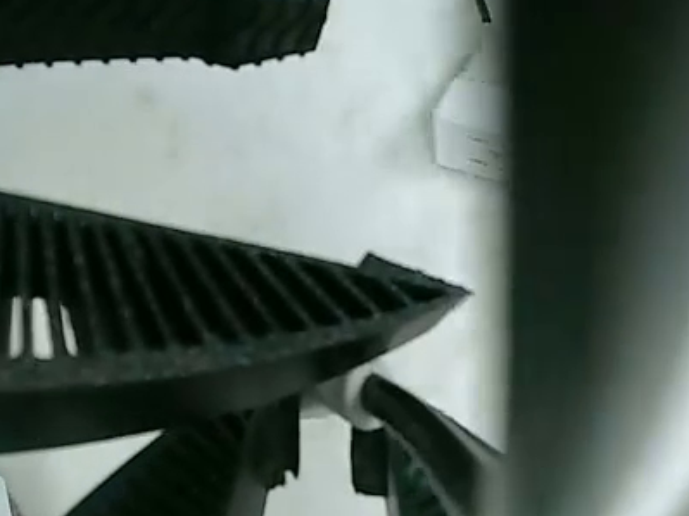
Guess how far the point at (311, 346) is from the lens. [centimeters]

10.1 cm

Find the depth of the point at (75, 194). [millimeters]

317 mm

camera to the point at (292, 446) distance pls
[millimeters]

132 mm

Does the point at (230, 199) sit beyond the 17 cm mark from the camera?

yes

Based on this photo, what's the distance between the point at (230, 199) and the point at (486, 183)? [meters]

0.101 m

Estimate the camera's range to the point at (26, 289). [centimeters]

9.4 cm

